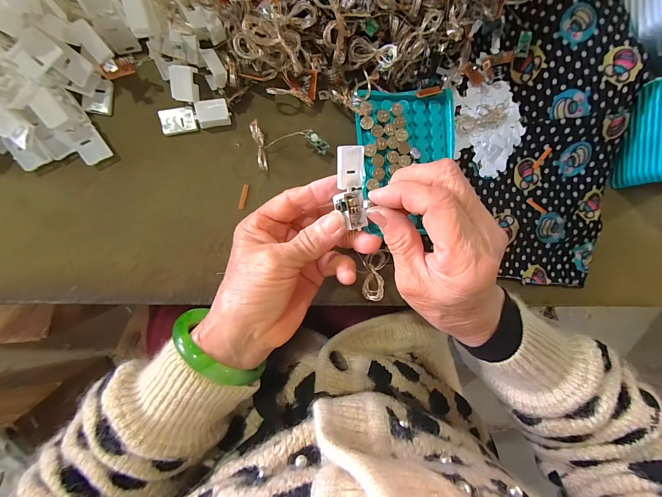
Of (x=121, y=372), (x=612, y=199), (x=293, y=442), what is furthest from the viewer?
(x=612, y=199)

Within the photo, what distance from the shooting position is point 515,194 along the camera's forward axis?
296mm

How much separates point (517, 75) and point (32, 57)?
39.7 centimetres

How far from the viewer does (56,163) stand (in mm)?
234

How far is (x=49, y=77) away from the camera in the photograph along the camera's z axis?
8.48 inches

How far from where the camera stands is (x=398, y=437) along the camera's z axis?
19.6cm

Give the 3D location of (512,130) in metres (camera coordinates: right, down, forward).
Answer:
(0.179, -0.116, 0.289)

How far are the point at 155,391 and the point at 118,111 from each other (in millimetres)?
219

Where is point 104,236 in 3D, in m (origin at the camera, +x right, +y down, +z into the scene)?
(-0.185, -0.010, 0.244)

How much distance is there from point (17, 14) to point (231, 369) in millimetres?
268

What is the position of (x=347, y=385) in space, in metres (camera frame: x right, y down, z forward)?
(0.015, 0.126, 0.273)

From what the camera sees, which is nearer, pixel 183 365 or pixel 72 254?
pixel 183 365

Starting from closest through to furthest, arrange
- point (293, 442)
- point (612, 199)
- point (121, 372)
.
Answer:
point (293, 442)
point (121, 372)
point (612, 199)

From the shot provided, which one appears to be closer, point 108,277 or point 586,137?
point 108,277

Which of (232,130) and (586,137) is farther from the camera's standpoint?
(586,137)

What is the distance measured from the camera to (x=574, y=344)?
0.761 feet

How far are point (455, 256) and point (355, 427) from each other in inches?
5.14

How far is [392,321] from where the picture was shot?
333 mm

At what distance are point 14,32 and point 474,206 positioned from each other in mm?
311

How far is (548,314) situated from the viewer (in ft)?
3.049

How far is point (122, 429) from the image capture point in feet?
0.652

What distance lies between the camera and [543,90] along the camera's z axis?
0.278m

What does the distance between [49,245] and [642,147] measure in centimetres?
54.7
